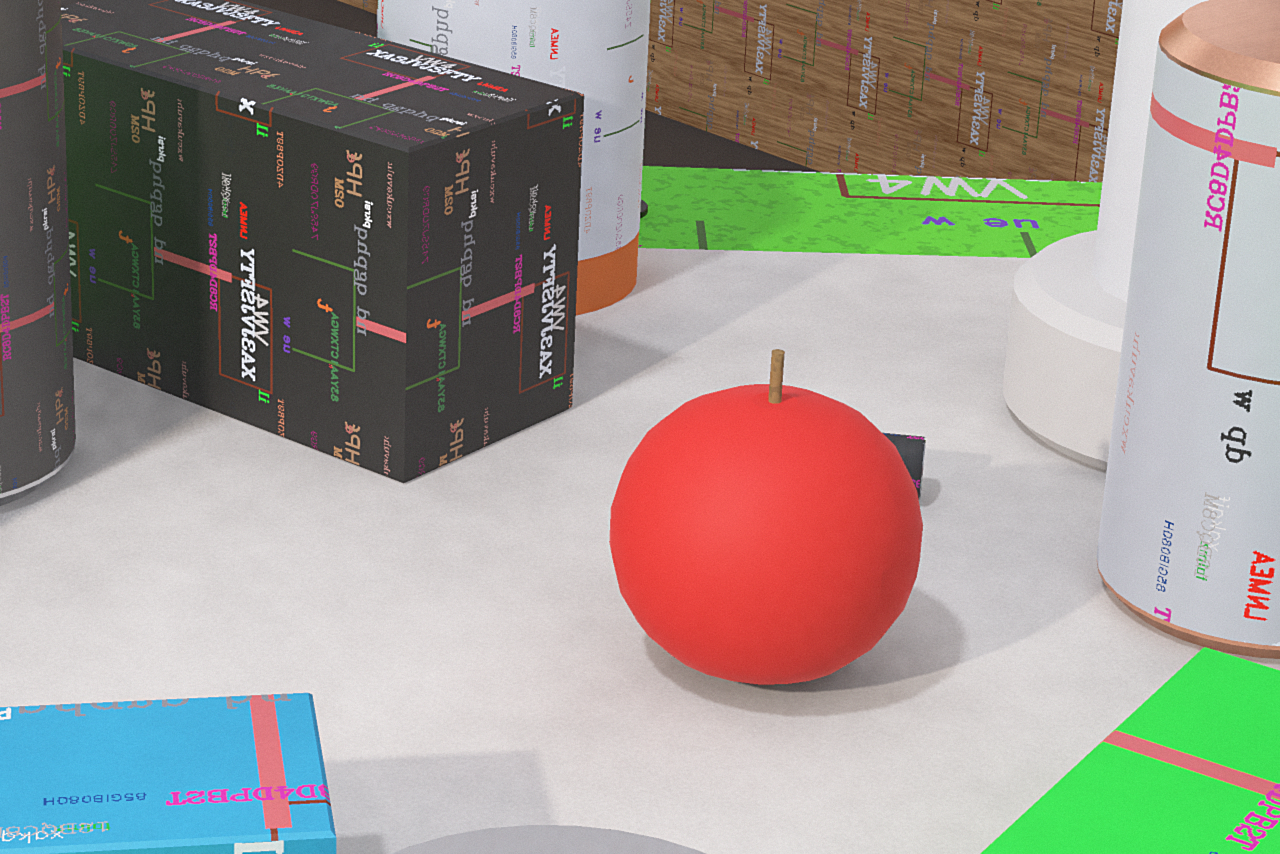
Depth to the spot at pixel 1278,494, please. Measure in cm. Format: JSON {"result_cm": 56.7}
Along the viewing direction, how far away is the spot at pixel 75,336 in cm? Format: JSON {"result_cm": 69.9}
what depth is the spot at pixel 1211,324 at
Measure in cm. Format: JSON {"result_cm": 56.1}
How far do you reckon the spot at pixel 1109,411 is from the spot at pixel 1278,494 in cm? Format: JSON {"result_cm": 9.5}
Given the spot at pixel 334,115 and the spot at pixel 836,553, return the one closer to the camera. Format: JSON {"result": "spot at pixel 836,553"}
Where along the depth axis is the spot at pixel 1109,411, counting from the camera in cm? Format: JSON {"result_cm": 65.9}
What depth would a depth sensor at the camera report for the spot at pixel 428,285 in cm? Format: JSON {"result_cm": 63.1}
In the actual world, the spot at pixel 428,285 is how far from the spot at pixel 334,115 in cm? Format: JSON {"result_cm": 4.2}
